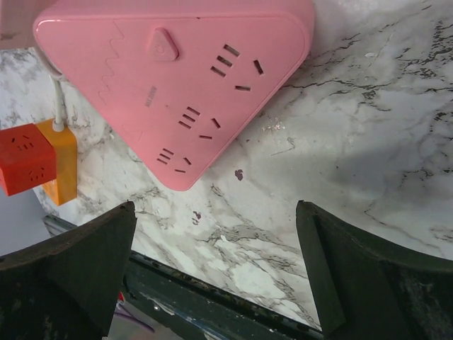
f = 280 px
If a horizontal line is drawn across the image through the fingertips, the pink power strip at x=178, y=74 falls above it.
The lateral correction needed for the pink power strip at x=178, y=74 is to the left.
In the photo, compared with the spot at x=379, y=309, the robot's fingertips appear higher.
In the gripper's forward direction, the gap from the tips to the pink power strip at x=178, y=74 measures 4.2cm.
